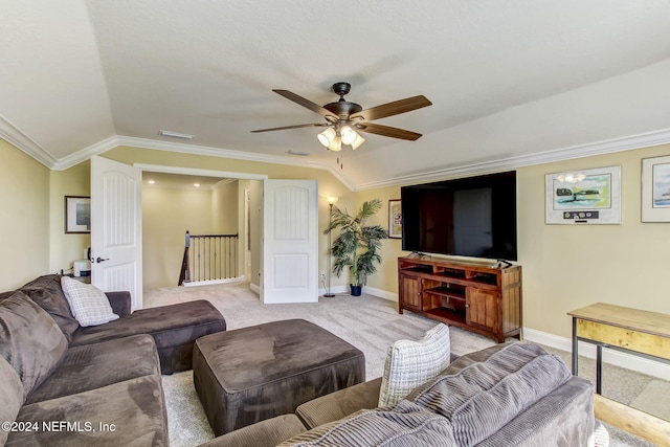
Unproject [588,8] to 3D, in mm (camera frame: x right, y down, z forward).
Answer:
(1391, -1176, 1675)

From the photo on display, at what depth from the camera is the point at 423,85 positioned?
8.52 ft

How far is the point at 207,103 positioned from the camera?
298 cm

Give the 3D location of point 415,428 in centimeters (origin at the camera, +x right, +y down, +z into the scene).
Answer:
(19, 49, 73)

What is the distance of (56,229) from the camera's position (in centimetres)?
397

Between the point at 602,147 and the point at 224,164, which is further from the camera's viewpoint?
the point at 224,164

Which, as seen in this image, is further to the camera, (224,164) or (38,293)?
(224,164)

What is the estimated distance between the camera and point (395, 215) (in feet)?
17.5

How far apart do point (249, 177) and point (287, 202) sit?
75 centimetres

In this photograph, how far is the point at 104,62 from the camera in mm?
2182

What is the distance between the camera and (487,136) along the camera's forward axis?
139 inches

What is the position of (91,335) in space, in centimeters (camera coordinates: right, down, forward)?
(-189, 87, 237)

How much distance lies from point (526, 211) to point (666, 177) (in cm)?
116

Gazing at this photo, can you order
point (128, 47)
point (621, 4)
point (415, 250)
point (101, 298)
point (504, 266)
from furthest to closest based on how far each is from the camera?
point (415, 250) > point (504, 266) > point (101, 298) > point (128, 47) > point (621, 4)

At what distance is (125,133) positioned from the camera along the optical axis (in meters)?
3.93

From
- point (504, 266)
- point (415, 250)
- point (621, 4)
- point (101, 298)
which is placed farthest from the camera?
point (415, 250)

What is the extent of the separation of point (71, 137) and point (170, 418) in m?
3.17

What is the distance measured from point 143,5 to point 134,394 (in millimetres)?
2042

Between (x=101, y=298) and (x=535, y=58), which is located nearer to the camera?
(x=535, y=58)

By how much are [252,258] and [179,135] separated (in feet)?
9.32

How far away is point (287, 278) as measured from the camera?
5203 mm

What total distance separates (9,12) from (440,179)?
174 inches

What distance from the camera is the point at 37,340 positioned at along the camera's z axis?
176cm
